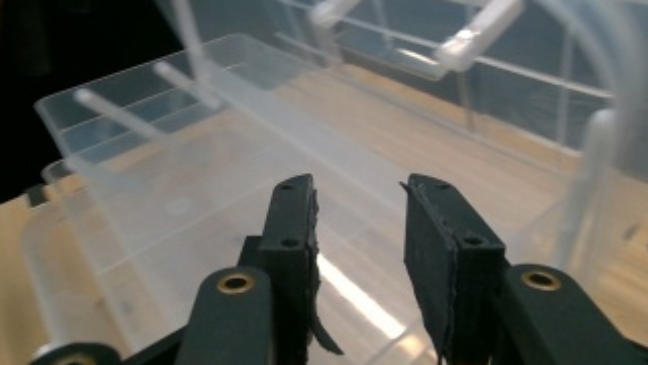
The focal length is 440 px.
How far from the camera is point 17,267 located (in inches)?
17.21

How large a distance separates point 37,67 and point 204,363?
14.15 inches

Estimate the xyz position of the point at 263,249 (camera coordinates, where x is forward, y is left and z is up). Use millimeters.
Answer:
(74, 10, -11)

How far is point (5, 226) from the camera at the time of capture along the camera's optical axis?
1.598 ft

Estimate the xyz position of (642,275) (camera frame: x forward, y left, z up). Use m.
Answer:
(0.366, -0.268, -0.078)

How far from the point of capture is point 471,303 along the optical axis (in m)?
0.076

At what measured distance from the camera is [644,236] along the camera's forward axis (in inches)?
15.76

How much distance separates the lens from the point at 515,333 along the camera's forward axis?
0.064m

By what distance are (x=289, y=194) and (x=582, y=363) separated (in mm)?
61

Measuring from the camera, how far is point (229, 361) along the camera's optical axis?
5.4 centimetres

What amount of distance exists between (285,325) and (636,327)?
0.361 metres

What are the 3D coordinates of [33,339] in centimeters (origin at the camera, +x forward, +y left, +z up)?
(36.8, 24.5, -13.3)

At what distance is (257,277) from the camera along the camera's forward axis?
0.071 m

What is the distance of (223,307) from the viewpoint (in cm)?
6.4

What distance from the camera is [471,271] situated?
0.074m

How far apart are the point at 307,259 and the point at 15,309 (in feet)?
1.423
